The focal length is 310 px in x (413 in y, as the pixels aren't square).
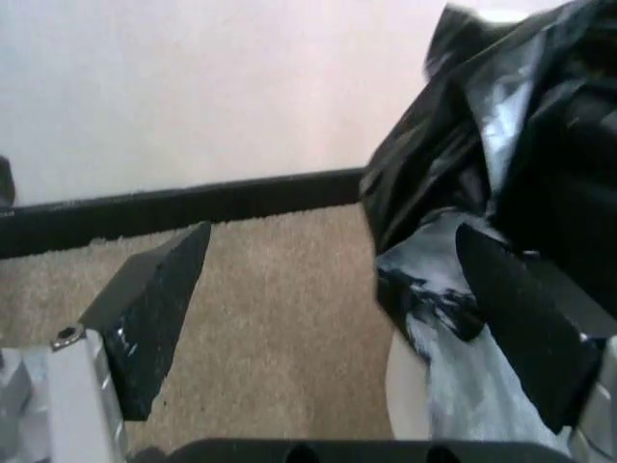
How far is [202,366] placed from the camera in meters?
0.337

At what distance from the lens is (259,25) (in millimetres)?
379

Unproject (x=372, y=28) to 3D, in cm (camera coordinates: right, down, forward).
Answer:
(8.9, -21.3, 43.2)

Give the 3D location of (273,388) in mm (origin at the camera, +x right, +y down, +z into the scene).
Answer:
(-37, 123, 332)

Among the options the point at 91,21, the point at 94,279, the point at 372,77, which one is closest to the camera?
the point at 91,21

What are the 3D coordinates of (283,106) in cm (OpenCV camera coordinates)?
(-3.4, -13.4, 43.9)

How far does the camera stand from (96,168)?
1.270 feet

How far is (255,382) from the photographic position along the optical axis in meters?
0.334

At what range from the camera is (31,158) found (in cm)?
35.6

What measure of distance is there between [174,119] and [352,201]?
0.998 ft

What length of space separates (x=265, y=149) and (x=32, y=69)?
266 millimetres

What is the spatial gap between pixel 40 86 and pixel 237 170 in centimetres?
22.8

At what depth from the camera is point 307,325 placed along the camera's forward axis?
38.9 cm

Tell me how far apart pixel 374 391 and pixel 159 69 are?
370 millimetres

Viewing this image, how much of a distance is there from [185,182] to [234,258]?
0.106 meters

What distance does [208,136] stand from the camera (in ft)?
1.378

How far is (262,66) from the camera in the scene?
403 millimetres

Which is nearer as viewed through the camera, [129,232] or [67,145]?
[67,145]

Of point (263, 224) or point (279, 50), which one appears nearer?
point (279, 50)

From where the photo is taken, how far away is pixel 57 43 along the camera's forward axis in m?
0.317

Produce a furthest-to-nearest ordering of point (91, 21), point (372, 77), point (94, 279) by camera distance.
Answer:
point (372, 77), point (94, 279), point (91, 21)

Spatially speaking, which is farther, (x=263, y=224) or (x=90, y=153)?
(x=263, y=224)

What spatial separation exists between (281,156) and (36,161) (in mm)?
300
